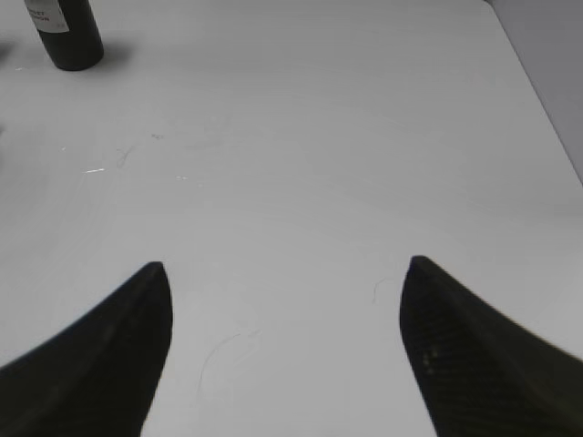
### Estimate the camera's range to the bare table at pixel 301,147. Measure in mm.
436 mm

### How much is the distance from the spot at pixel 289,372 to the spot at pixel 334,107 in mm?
275 mm

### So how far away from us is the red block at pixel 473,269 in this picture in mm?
Not in frame

